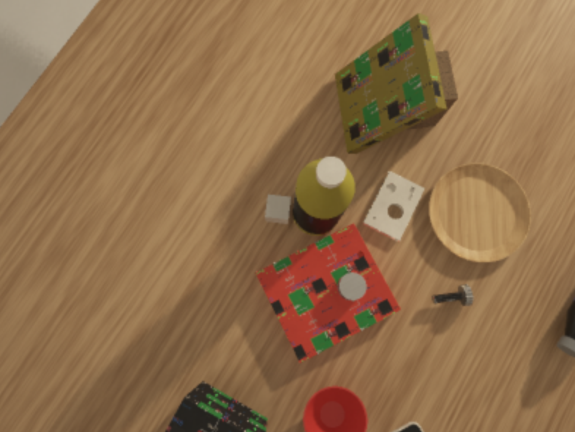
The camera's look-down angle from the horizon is 78 degrees.
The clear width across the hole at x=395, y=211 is 1 inch.
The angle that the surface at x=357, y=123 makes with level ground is 57 degrees.
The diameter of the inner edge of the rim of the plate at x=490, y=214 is 5 inches.
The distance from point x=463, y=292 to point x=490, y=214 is 5 inches.
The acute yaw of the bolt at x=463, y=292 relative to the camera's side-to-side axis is 8 degrees.
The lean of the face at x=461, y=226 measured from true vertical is 90 degrees.
